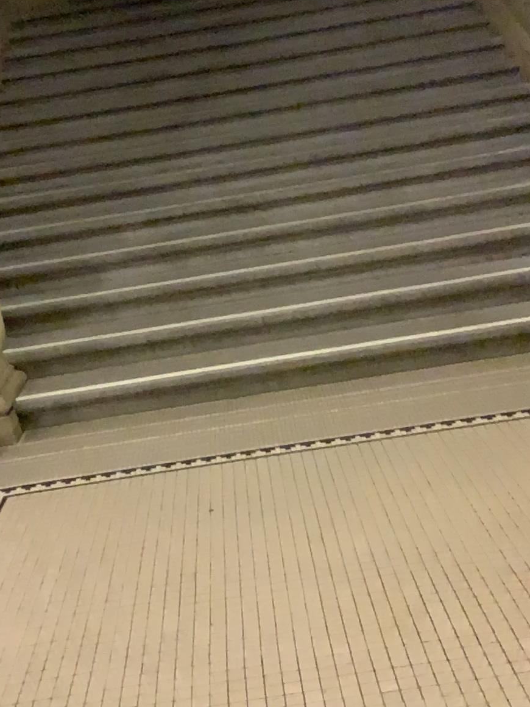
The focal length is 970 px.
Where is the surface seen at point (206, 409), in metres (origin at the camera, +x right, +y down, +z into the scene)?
(-0.26, 0.25, 4.29)

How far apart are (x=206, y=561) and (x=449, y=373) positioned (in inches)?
70.0

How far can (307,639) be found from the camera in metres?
2.49

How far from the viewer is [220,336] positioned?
4.75m

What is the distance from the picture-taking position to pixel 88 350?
4702 millimetres

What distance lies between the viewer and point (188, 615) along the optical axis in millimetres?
2676

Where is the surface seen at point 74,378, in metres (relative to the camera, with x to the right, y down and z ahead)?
(-0.90, 0.12, 4.56)

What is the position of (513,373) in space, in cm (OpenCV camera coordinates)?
(105, 8, 419)

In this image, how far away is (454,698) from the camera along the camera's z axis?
2.20 meters

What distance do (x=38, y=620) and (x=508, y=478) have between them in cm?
155

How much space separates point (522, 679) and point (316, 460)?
1495 millimetres

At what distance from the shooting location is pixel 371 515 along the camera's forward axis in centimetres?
313

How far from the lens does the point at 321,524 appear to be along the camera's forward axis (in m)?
3.12

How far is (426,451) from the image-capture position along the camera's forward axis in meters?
3.59

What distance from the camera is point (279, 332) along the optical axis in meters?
4.76
